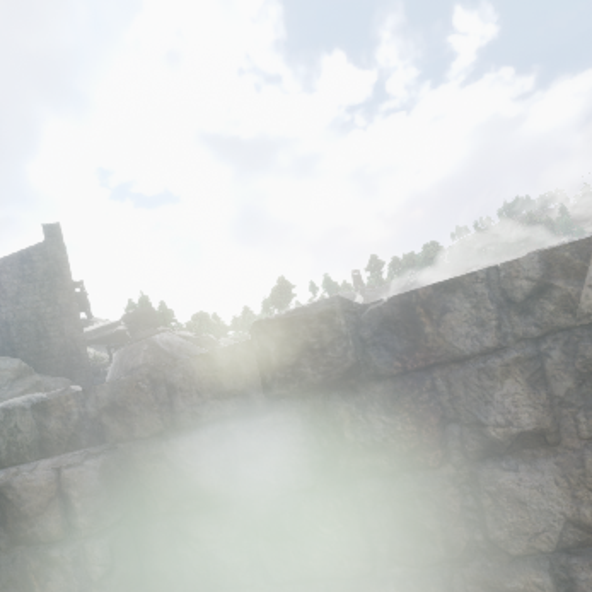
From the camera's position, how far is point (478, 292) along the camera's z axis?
2.29m

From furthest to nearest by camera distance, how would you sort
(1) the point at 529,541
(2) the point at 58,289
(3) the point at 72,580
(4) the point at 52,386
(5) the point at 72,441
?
(2) the point at 58,289
(4) the point at 52,386
(5) the point at 72,441
(3) the point at 72,580
(1) the point at 529,541

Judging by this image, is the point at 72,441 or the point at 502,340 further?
the point at 72,441

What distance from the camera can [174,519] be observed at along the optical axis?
2555mm

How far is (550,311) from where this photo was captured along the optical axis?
7.27 ft

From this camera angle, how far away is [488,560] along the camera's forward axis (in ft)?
7.10

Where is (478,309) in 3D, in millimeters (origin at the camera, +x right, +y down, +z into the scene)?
(717, 77, 2284)

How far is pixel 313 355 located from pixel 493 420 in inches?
30.7

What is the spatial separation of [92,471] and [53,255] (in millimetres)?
41309

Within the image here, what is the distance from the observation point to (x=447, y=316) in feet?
7.58

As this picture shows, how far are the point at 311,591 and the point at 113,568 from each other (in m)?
0.95

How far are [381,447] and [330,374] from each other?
0.38 meters

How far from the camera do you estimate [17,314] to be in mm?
38297

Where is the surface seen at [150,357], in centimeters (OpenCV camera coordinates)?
(-75, 33, 274)

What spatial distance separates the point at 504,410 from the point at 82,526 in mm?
1935

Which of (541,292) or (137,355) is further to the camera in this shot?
(137,355)

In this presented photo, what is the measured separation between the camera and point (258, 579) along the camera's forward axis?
242 centimetres

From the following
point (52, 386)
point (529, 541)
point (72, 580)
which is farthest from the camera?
point (52, 386)

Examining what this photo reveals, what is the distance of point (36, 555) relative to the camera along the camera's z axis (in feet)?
7.89

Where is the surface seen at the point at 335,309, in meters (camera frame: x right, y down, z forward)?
(0.16, 0.08, 2.42)

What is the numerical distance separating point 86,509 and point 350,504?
1.23 metres

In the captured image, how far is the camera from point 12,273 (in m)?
38.9
